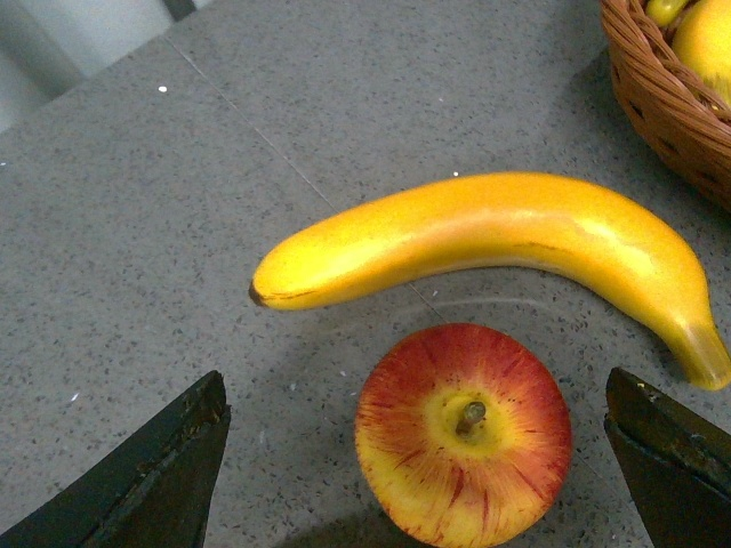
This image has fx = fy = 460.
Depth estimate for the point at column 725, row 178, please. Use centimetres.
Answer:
approx. 18.2 cm
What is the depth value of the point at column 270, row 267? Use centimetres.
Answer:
approx. 19.4 cm
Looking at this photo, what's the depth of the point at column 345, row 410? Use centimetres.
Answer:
approx. 19.7 cm
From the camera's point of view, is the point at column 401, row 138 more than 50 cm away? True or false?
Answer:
false
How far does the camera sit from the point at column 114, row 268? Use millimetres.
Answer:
approx. 243 mm
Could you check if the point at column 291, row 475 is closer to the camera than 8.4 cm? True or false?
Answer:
false
